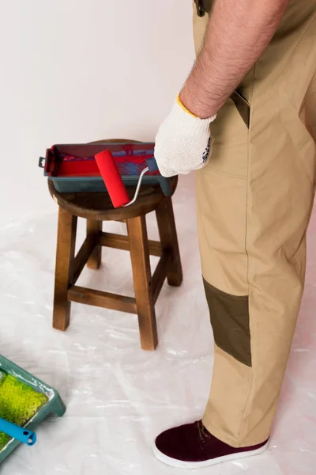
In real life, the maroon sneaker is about 0.28 meters long.
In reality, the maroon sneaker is 0.12 meters wide.
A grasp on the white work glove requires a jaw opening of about 0.12 meters.
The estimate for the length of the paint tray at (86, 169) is 0.37 meters.
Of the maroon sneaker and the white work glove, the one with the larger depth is the maroon sneaker.
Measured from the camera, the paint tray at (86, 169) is 2.07 meters away.
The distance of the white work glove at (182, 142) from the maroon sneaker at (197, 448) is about 0.85 meters.
